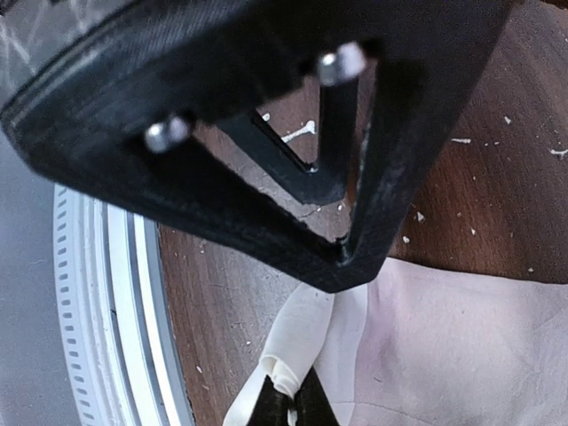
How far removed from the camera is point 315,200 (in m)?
0.112

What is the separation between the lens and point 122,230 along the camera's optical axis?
18.8cm

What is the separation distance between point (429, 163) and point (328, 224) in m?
0.096

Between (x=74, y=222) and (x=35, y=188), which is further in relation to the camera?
(x=35, y=188)

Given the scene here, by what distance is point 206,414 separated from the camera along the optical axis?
0.476 ft

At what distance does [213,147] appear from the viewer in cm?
17.3

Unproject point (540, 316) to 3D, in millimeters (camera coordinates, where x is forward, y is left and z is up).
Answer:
(97, -114, -48)

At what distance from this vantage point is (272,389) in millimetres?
72

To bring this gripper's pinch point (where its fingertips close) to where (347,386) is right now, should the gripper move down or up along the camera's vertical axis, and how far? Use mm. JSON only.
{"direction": "down", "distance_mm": 26}

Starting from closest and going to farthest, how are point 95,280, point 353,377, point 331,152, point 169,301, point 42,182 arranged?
point 331,152
point 353,377
point 169,301
point 95,280
point 42,182

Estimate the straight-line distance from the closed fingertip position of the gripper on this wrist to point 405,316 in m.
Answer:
0.058

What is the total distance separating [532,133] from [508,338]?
98mm

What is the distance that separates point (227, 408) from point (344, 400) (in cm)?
6.7

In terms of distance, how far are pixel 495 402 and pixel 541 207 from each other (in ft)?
0.306

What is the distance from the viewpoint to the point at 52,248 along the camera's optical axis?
21.9 cm

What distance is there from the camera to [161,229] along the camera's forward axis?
176mm

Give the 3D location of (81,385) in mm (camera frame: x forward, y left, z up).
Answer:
(181, 173, -146)

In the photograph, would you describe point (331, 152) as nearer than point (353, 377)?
Yes

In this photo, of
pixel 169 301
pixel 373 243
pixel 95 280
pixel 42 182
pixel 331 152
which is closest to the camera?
pixel 373 243

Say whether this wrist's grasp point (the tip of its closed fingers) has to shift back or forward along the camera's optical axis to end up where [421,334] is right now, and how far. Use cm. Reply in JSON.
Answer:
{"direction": "forward", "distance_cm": 2.5}

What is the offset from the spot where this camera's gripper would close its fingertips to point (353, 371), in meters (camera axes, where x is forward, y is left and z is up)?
(0.031, -0.028, -0.019)

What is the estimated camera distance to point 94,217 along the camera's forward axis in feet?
0.661

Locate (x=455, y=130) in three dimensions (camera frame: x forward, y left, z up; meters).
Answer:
(0.126, -0.081, 0.039)

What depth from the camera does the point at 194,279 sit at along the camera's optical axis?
0.162 metres

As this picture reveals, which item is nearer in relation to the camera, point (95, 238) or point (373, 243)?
point (373, 243)

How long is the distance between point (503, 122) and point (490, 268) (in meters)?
0.072

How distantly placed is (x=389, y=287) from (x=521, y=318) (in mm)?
66
